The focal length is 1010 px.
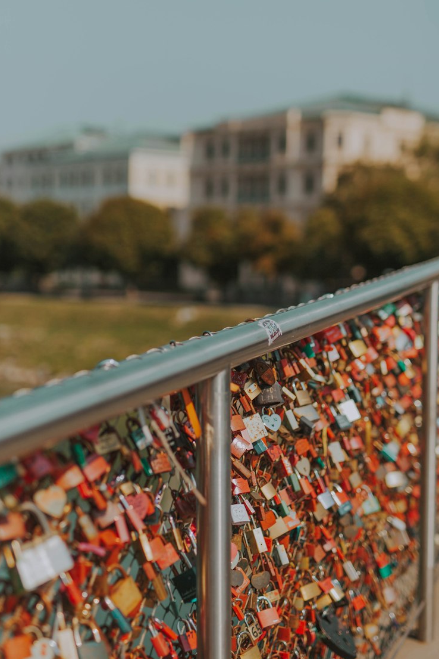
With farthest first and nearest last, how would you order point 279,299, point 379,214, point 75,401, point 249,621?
point 279,299, point 379,214, point 249,621, point 75,401

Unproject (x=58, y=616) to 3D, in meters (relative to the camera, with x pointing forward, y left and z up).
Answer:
(1.44, 0.23, -0.41)

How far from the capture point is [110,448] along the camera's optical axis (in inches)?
60.5

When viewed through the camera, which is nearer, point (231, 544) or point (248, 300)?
point (231, 544)

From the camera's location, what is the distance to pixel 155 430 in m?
1.66

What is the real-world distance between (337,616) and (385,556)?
500mm

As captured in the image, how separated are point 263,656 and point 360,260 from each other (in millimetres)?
61822

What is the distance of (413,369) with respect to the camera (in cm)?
329

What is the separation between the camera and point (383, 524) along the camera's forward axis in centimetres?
305

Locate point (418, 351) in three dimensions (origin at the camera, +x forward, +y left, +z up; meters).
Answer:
(3.29, -0.64, -0.07)

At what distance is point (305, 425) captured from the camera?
2.30m

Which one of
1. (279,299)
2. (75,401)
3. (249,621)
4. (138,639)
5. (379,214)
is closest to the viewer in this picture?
(75,401)

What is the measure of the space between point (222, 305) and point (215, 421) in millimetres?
71670

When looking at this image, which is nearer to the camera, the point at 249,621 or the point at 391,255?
the point at 249,621

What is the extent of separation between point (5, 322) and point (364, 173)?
27009 mm

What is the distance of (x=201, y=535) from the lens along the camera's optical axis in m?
1.79

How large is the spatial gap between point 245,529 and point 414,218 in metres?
59.9

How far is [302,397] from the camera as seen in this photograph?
2.29 m

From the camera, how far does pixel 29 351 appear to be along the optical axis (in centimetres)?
5519

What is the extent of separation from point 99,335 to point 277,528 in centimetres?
5706

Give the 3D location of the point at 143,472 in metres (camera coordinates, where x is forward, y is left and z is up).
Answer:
(1.65, 0.12, -0.23)

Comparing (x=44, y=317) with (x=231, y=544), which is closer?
(x=231, y=544)

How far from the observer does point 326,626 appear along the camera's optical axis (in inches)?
98.1
